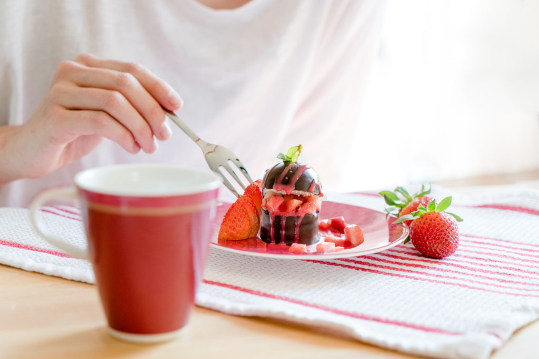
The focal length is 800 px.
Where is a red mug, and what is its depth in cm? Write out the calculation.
Pixel: (141, 242)
Edge pixels: (126, 165), (162, 340)
Apparent size = √((162 - 126)² + (340 - 165)²) = 179 px
Physical size ≈ 11.0 cm
Distance from the camera = focal length × physical size / apparent size = 800 × 11.0 / 179 = 49.2 cm
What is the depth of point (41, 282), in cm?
59.6
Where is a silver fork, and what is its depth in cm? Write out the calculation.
Pixel: (215, 155)
Edge pixels: (163, 109), (244, 184)
Apparent size = √((244 - 163)² + (184 - 109)²) = 110 px
Physical size ≈ 10.0 cm
Distance from the camera = focal length × physical size / apparent size = 800 × 10.0 / 110 = 72.7 cm
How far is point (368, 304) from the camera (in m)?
0.563
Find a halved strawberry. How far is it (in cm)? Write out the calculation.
Pixel: (240, 221)
Edge pixels: (227, 240), (252, 202)
Apparent size = √((252 - 227)² + (240 - 202)²) = 45 px
Physical size ≈ 3.9 cm
Distance from the camera = focal length × physical size / apparent size = 800 × 3.9 / 45 = 69.3 cm
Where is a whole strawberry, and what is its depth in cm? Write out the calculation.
Pixel: (433, 229)
Edge pixels: (420, 204), (448, 255)
Apparent size = √((448 - 420)² + (255 - 204)²) = 58 px
Physical size ≈ 4.8 cm
Distance from the camera = focal length × physical size / apparent size = 800 × 4.8 / 58 = 66.2 cm
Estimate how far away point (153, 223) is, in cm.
48.3
